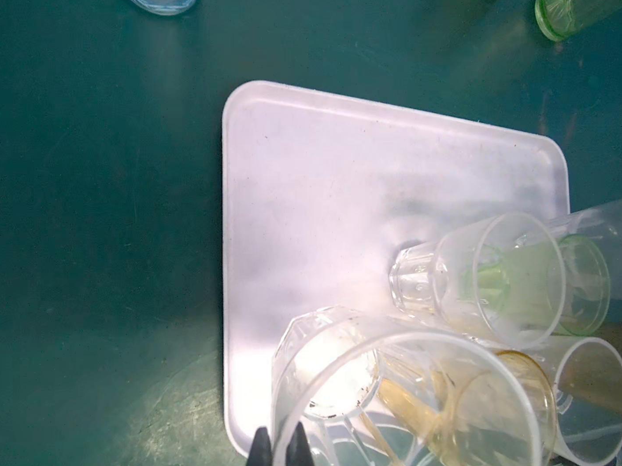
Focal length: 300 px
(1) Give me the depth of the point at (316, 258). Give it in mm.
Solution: Roughly 247 mm from the viewpoint.
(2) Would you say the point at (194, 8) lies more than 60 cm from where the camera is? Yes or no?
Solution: no
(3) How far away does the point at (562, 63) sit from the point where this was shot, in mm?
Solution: Around 423 mm.
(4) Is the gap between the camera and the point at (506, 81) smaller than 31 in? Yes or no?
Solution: yes
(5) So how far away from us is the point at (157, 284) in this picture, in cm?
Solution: 19.4 cm or so.
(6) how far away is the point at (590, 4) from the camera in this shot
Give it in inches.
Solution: About 14.9 in.
